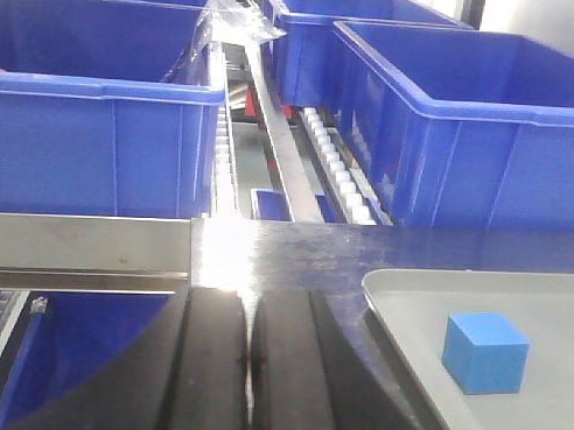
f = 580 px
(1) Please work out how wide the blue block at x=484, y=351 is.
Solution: Around 50 mm, I'd say.
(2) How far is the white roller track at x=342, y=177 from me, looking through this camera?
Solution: The white roller track at x=342, y=177 sits about 797 mm away.
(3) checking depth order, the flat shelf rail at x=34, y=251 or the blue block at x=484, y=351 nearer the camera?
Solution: the blue block
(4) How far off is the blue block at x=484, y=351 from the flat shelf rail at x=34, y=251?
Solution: They're about 459 mm apart.
